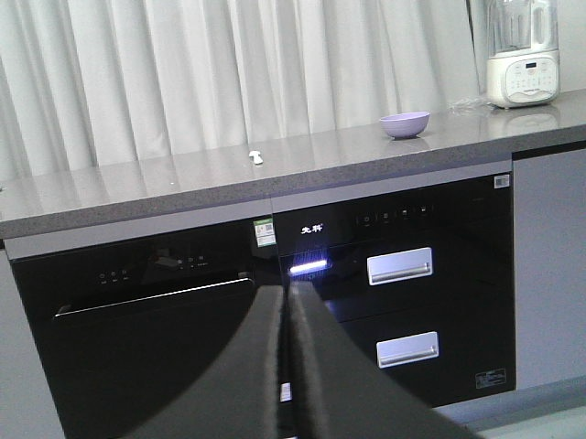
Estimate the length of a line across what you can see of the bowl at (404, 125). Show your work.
True span ~ 11.7 cm
Opposite edges: (383, 128), (426, 123)
Span in pixels = sqrt((426 - 383)**2 + (128 - 123)**2) = 43 px
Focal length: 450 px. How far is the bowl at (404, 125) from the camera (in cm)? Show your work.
Depth = focal length * true span / span in pixels = 450 * 11.7 / 43 = 122.4 cm
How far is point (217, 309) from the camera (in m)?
1.06
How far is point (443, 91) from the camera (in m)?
1.67
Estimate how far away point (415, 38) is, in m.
1.59
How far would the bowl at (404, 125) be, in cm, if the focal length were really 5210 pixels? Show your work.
Depth = focal length * true span / span in pixels = 5210 * 11.7 / 43 = 1417.6 cm
